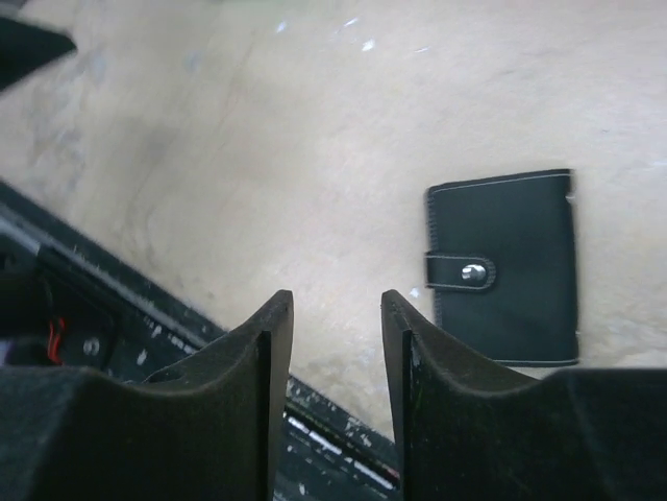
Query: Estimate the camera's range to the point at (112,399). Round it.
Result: ~4 centimeters
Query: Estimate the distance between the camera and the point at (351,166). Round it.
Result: ~28 centimeters
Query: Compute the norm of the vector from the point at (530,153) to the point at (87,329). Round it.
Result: ~39 centimeters
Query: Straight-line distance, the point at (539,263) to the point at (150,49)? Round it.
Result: ~34 centimeters
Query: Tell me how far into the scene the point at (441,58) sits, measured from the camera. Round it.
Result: ~25 centimeters
